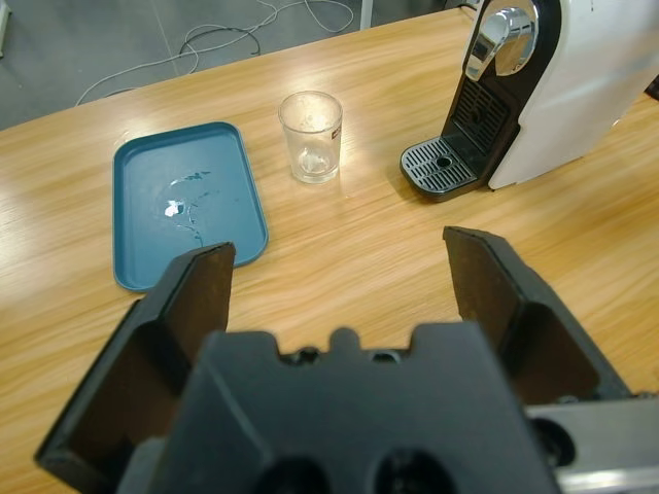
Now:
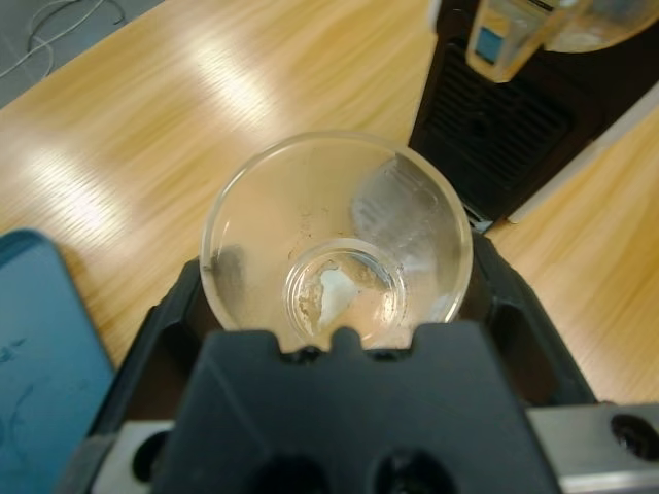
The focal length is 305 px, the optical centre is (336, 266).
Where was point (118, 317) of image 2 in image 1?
[261, 178]
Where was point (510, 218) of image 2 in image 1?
[489, 183]
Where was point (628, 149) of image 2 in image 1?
[579, 174]
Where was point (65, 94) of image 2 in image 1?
[258, 70]
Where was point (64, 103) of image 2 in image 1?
[256, 75]
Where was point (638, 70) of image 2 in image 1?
[527, 84]
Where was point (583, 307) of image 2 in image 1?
[521, 240]
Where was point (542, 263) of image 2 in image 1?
[503, 214]
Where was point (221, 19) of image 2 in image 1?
[355, 56]
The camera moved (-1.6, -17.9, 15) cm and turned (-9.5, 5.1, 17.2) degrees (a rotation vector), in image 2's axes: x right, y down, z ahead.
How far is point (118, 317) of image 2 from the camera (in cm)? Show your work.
In image 1: (261, 178)
Lens distortion: small
Without the rotation = (261, 178) rotated by (9.5, -5.1, -17.2) degrees = (193, 151)
Disparity in y = 151 - 317 = -166 px
Pixels from centre = 151 - 266 = -115 px
Depth = (focal length × move down - pixels from centre × move ahead) / disparity = (305 × (-17.9) - (-115) × 15) / (-166) = (-5459.5 - (-1725)) / (-166) = -3734.5 / (-166) = 22.5 cm
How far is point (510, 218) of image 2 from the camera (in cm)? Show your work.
In image 1: (489, 183)
Lens distortion: small
Without the rotation = (489, 183) rotated by (9.5, -5.1, -17.2) degrees = (427, 90)
Disparity in y = 90 - 218 = -128 px
Pixels from centre = 90 - 266 = -176 px
Depth = (focal length × move down - pixels from centre × move ahead) / disparity = (305 × (-17.9) - (-176) × 15) / (-128) = (-5459.5 - (-2640)) / (-128) = -2819.5 / (-128) = 22.0 cm
